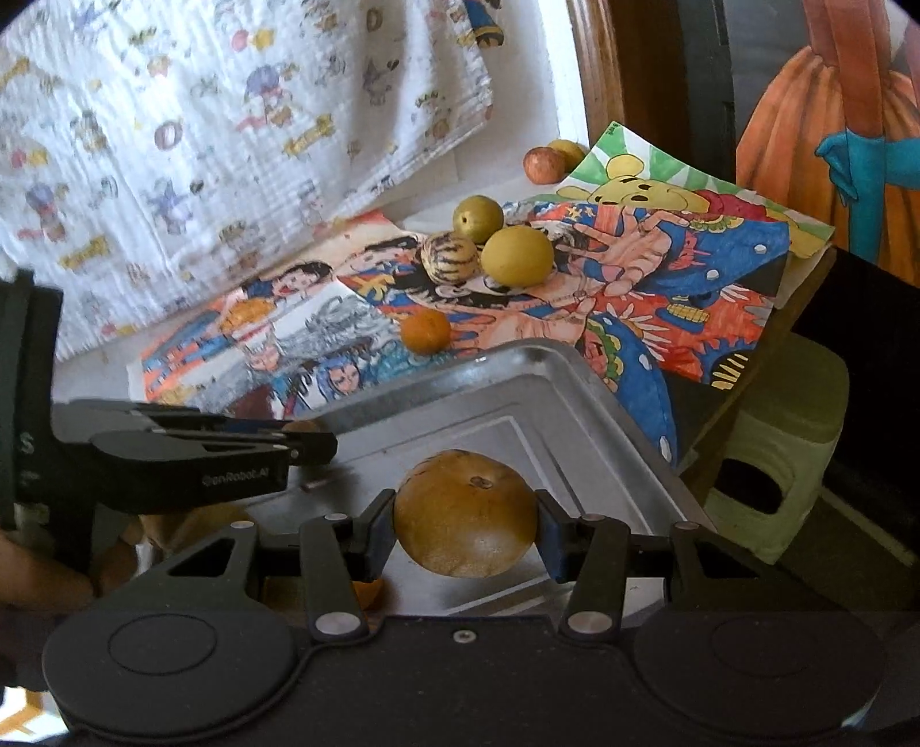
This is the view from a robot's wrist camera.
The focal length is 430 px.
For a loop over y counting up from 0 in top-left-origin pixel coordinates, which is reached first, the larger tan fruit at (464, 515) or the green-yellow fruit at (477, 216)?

the green-yellow fruit

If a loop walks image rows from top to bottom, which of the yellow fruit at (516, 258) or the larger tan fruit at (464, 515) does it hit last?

the larger tan fruit

